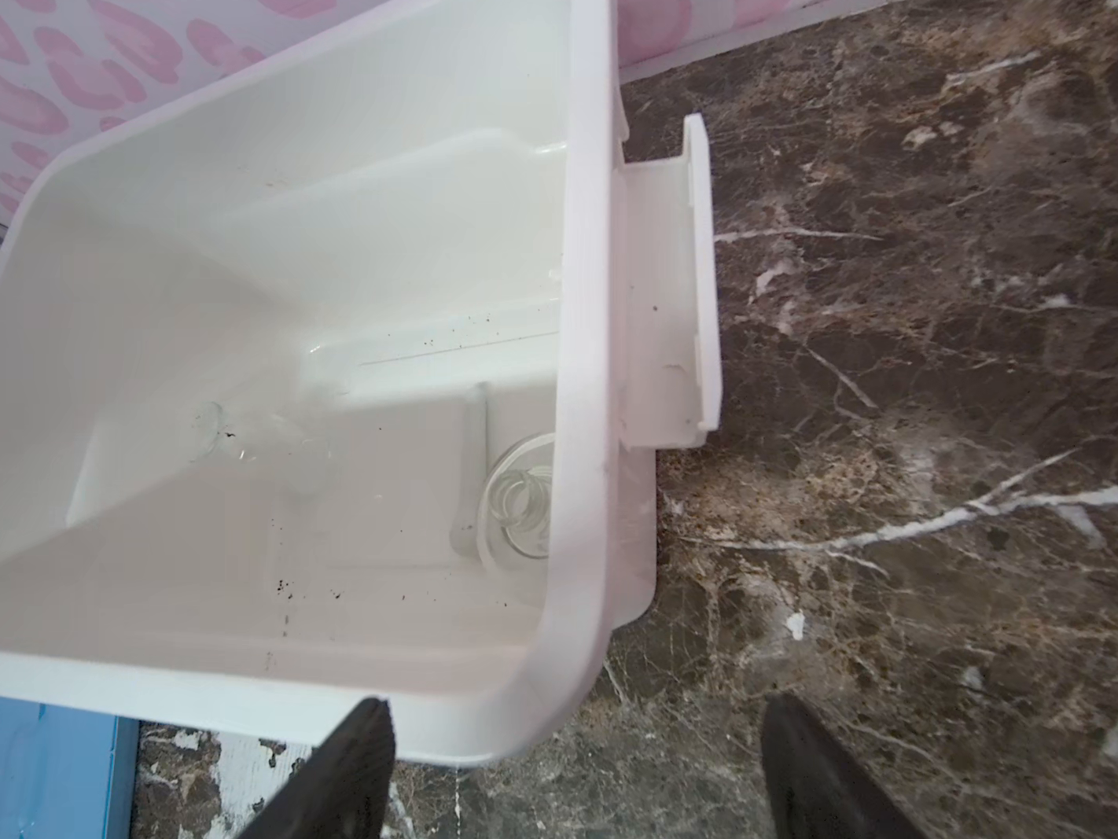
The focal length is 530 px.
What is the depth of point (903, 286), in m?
0.271
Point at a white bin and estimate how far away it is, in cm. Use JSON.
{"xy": [359, 270], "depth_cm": 32.7}
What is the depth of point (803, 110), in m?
0.321
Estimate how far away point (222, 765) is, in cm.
34.0
